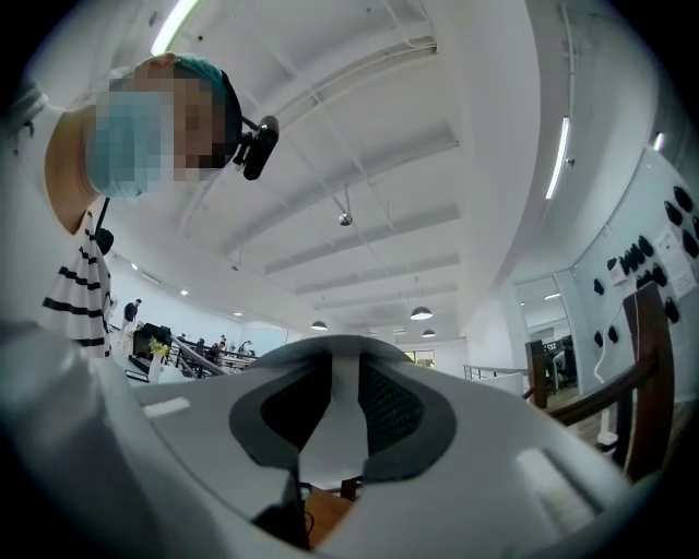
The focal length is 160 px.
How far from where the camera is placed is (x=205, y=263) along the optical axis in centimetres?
422.4

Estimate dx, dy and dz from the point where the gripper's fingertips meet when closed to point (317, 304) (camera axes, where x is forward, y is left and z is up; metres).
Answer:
(6.736, 1.178, -1.187)

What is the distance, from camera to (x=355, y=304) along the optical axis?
21.192ft

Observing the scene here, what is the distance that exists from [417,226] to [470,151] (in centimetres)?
181.4

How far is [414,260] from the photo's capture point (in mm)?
4333

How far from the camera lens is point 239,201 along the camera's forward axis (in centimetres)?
288.8

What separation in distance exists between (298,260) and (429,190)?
143.85 inches

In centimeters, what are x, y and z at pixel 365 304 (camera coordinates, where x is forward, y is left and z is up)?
(634.3, -77.6, -114.6)

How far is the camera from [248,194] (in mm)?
2778

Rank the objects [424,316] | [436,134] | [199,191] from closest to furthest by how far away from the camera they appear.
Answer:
1. [436,134]
2. [199,191]
3. [424,316]

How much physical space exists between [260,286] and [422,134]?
6015mm

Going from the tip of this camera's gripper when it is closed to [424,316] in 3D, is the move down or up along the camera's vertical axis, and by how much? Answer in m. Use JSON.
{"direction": "down", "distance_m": 0.968}

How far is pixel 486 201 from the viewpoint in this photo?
5.304ft

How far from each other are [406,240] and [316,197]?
2246 millimetres

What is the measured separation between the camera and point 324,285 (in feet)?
18.820

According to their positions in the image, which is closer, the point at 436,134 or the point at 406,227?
the point at 436,134

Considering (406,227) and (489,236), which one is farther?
(406,227)

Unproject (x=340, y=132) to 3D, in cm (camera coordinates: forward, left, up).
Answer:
(182.6, 6.9, 191.8)

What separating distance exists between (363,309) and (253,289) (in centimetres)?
424.5

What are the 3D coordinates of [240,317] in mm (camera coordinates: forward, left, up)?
(6040, 4296, -1751)

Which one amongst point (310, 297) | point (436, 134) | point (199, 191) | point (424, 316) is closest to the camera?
point (436, 134)

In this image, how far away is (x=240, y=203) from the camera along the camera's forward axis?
2.951 meters

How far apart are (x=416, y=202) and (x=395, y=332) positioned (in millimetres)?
5741

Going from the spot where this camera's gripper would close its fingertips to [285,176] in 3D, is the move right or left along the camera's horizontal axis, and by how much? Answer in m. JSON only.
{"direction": "left", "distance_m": 1.007}

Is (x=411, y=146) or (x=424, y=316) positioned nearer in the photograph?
(x=411, y=146)

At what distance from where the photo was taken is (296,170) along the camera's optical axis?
7.858ft

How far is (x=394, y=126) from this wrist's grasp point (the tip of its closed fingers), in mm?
2667
